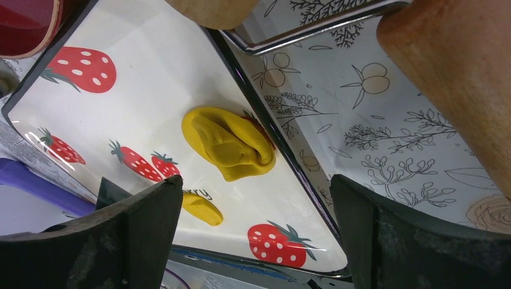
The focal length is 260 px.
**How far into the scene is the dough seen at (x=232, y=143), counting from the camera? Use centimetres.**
15.2

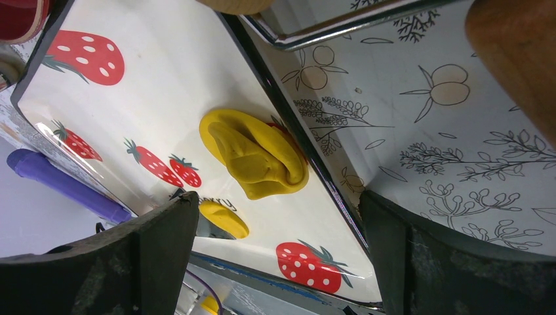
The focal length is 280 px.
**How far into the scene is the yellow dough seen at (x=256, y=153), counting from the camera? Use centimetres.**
13.4

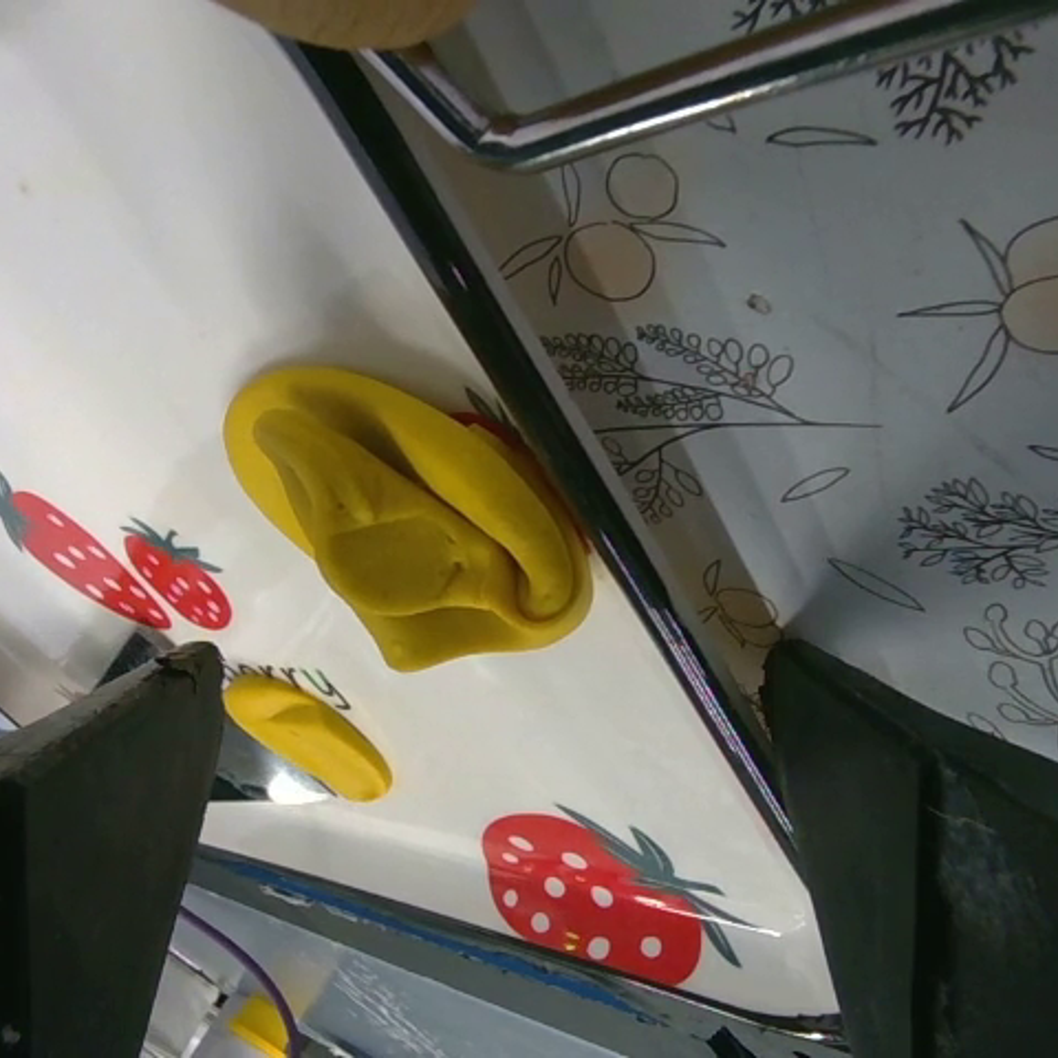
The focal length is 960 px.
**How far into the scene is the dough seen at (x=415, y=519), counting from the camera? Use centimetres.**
13.5

